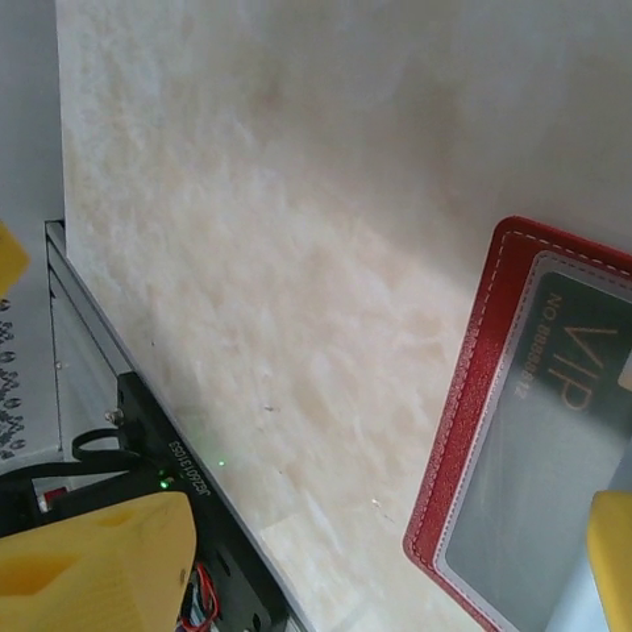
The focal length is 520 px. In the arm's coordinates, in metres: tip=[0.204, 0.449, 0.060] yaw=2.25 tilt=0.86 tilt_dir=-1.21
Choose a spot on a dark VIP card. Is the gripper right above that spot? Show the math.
Dark VIP card: pixel (565, 375)
Where the gripper would land: (527, 444)
Offset right in the picture: about 0.009 m
Offset up in the picture: about 0.020 m
Picture right, in the arm's axes = (cos(yaw), sin(yaw)) = (cos(2.25), sin(2.25)) = (-0.628, 0.778)
Picture up, in the arm's axes = (-sin(yaw), cos(yaw)) = (-0.778, -0.628)
Move = offset right * picture right + offset up * picture up = 0.009 * (-0.628, 0.778) + 0.020 * (-0.778, -0.628) = (-0.021, -0.006) m
New position = tip + move = (0.204, 0.449) + (-0.021, -0.006) = (0.183, 0.443) m
Distance to move = sqrt((-0.021)^2 + (-0.006)^2) = 0.022 m
Lined up (within 0.02 m)? 0.022 >= 0.02, so no
